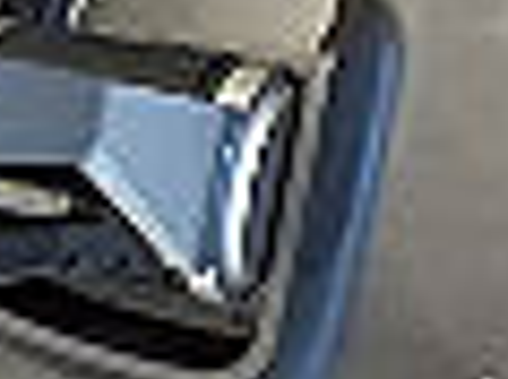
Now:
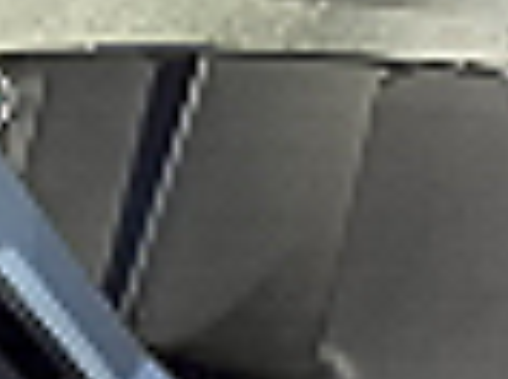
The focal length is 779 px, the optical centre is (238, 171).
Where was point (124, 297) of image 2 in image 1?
out of view
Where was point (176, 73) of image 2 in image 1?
out of view
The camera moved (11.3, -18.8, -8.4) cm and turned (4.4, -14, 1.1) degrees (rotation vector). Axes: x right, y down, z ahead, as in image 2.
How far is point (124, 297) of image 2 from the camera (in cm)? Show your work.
In image 1: out of view, so can't triangulate
Estimated depth ≈ 62.1 cm
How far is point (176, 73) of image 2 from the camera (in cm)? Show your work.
In image 1: out of view, so can't triangulate
Estimated depth ≈ 62.9 cm
